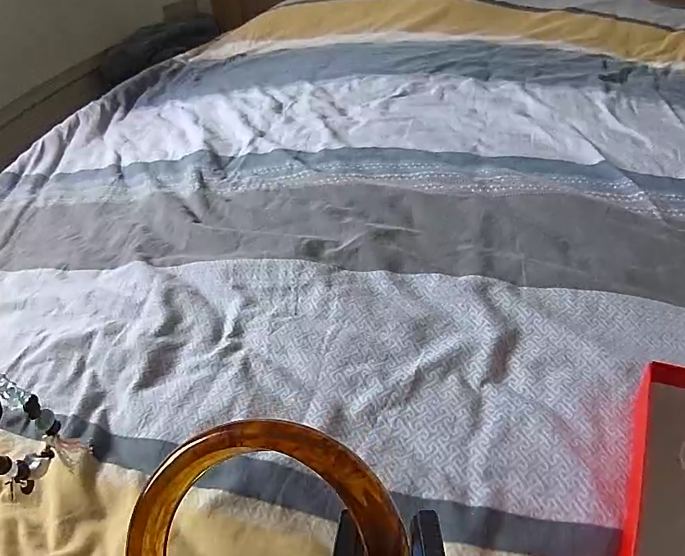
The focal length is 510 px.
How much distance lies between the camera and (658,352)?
0.288 meters

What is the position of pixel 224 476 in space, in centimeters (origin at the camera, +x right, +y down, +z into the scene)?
(-6.9, 11.1, 26.8)

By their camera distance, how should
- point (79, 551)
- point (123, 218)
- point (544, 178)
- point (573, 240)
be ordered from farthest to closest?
1. point (123, 218)
2. point (544, 178)
3. point (573, 240)
4. point (79, 551)

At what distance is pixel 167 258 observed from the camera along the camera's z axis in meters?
0.472

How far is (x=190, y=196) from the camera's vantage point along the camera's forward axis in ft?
1.909

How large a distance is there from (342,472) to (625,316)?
0.289 metres

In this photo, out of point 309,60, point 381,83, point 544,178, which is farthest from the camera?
point 309,60

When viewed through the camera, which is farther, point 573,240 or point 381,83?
point 381,83

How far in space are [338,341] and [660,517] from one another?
0.760 ft

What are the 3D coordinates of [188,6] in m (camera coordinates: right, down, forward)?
(-0.644, -1.162, 1.820)

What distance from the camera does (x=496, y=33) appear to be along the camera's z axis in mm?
1117

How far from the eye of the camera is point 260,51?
4.131 feet

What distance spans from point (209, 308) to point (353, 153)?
294 millimetres

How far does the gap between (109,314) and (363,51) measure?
2.883ft

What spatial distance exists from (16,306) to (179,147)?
0.362 m

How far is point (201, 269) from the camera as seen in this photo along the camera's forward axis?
17.27 inches

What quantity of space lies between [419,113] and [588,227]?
35.7 centimetres

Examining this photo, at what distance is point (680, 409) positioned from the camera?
0.243 metres

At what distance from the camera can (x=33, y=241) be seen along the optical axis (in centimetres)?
59.3

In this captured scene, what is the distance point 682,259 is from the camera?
1.189 feet

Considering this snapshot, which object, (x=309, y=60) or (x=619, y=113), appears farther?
(x=309, y=60)

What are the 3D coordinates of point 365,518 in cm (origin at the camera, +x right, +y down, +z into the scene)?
(0.4, 5.2, 10.2)

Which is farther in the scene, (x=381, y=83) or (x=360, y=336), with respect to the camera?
(x=381, y=83)
